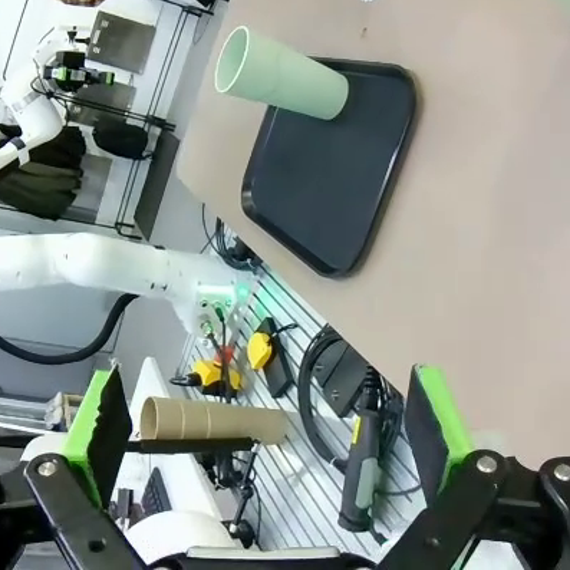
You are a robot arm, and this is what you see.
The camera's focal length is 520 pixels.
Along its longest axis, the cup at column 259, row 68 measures 17.1 centimeters.
